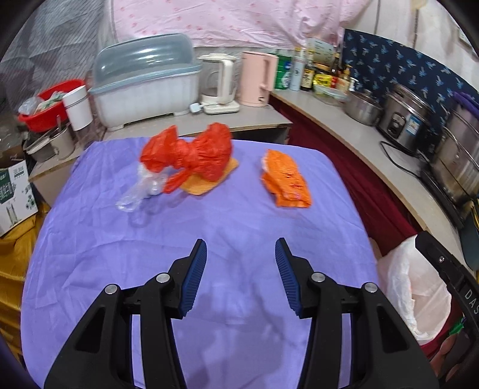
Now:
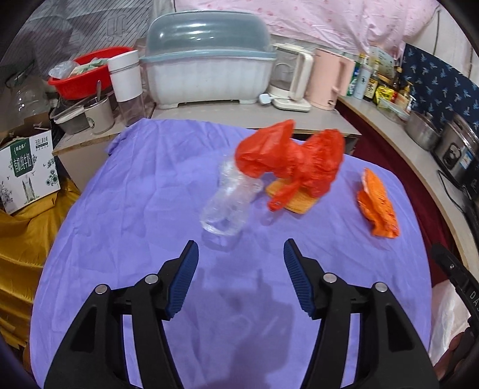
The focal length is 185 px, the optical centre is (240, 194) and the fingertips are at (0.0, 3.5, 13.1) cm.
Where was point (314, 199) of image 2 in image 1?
[212, 182]
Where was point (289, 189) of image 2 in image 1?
[177, 176]
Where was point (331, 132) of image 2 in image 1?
[212, 125]
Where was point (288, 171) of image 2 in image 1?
[178, 163]
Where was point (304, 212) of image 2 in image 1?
[202, 193]
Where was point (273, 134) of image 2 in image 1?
[159, 138]
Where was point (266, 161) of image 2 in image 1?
[159, 158]
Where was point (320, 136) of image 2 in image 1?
[206, 131]
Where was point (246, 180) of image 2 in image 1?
[151, 175]
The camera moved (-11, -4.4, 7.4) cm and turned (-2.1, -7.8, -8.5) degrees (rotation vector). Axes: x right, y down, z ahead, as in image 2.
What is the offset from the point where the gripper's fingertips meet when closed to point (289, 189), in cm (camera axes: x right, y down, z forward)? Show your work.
Same point in image 1: (177, 176)
Lens distortion: small
Corrected for the turn = (177, 176) rotated by (2.1, 7.8, 8.5) degrees = (207, 163)
Parallax in x = 207 − 289 = -82 px
Pixels from centre = 207 − 240 = -33 px
Depth = (focal length × move right − pixels from centre × move ahead) / parallax = (185 × (-11) − (-33) × 7.4) / (-82) = (-2035 − (-244.2)) / (-82) = -1790.8 / (-82) = 21.8 cm
Right of the camera ≈ 5.9 cm
Down from the camera ≈ -0.6 cm
Offset = (right, down, depth) − fingertips = (5.9, -0.6, 21.8) − (0.0, 3.5, 13.1) = (5.9, -4.1, 8.7) cm
Between the fingers? no
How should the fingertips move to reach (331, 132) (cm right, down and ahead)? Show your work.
Same point in image 1: (212, 125)
Lens distortion: too large to triangulate
Depth ≈ 21.3 cm
Right of the camera ≈ 12.1 cm
Down from the camera ≈ -8.2 cm
Offset = (right, down, depth) − fingertips = (12.1, -8.2, 21.3) − (0.0, 3.5, 13.1) = (12.1, -11.7, 8.2) cm
Between the fingers? no
